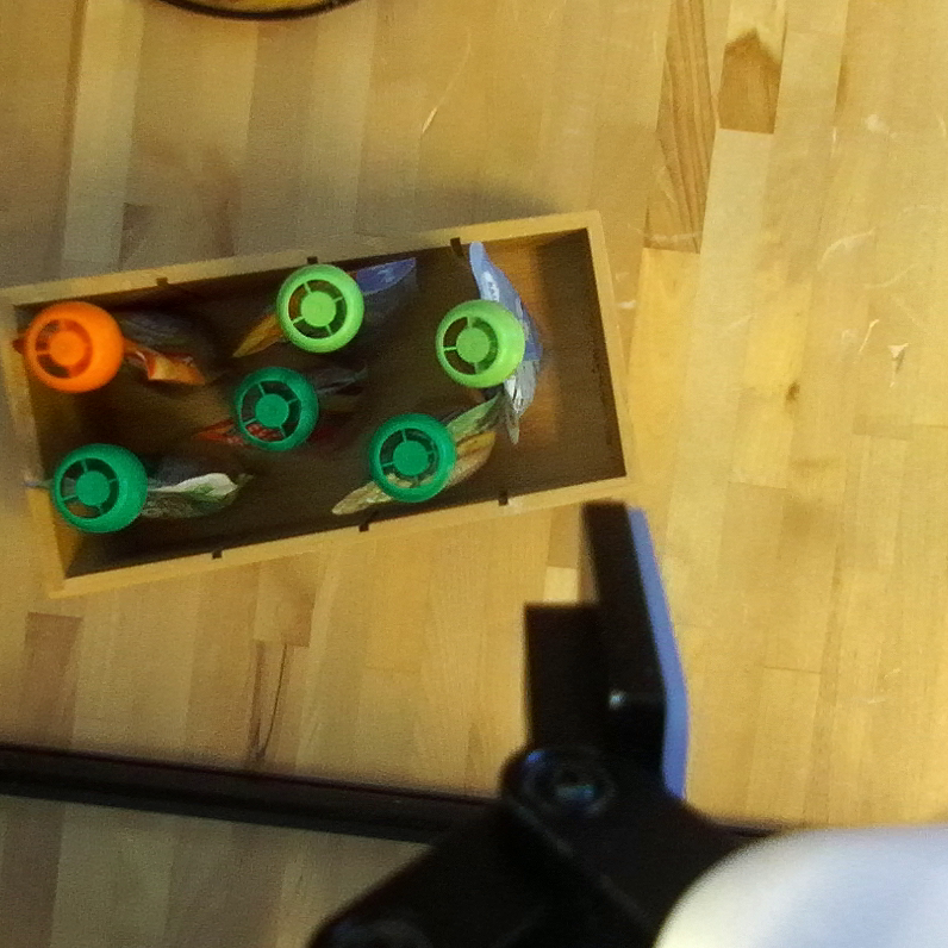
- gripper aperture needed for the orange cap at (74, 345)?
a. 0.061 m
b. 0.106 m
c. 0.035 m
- c.
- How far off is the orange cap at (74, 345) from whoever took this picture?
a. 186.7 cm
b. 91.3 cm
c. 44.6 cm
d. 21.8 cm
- c.
